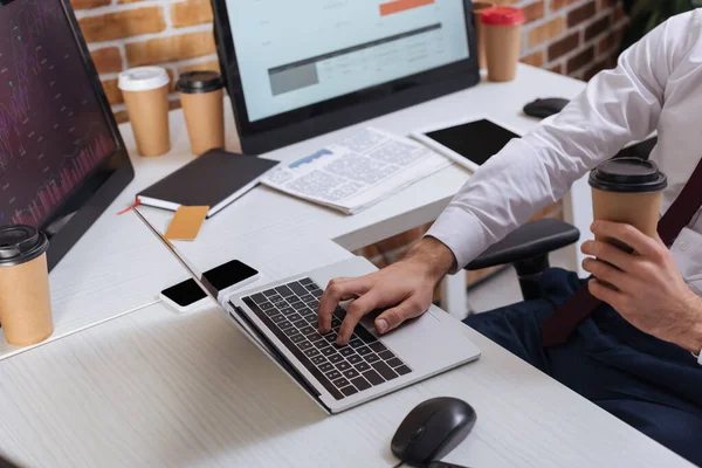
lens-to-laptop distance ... 4.6 feet
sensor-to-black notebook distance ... 5.8 feet
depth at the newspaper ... 5.8 feet
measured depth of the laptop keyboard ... 4.6 feet
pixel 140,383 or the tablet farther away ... the tablet
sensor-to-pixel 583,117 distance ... 5.4 feet
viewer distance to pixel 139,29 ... 6.5 feet
